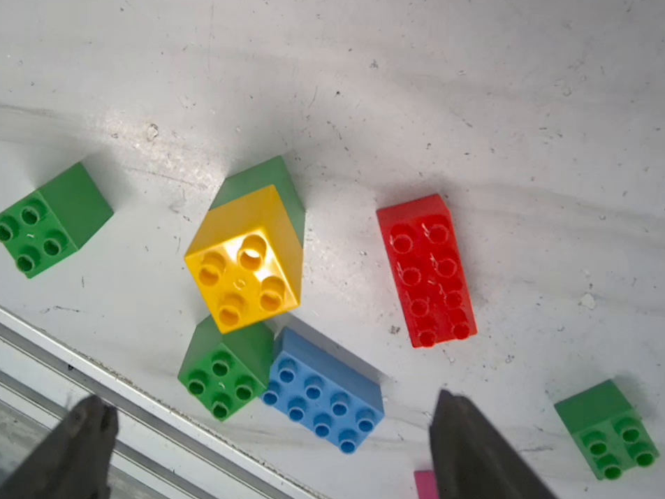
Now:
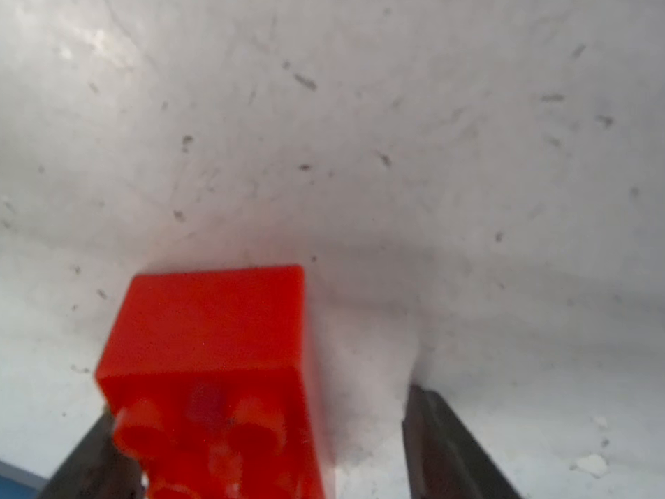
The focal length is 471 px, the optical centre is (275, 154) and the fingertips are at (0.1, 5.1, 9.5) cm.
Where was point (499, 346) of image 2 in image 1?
[537, 229]
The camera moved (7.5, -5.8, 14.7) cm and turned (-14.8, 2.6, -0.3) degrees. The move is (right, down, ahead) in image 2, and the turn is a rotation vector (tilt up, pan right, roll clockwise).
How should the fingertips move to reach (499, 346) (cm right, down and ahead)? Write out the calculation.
In image 1: (537, 229)
Lens distortion: small
Corrected for the turn = (537, 229) rotated by (14.8, -2.6, 0.3) degrees = (508, 107)
Parallax in y = 107 - 346 = -239 px
Pixels from centre = 107 - 154 = -47 px
Depth = (focal length × move down - pixels from centre × move ahead) / parallax = (471 × (-5.8) - (-47) × 14.7) / (-239) = (-2731.8 - (-690.9)) / (-239) = -2040.9 / (-239) = 8.5 cm
Right of the camera ≈ 4.1 cm
Down from the camera ≈ 3.2 cm
From the fingertips = (right, down, depth) - fingertips = (4.1, 3.2, 8.5) - (0.1, 5.1, 9.5) = (4.0, -1.9, -1.0) cm
Between the fingers? no
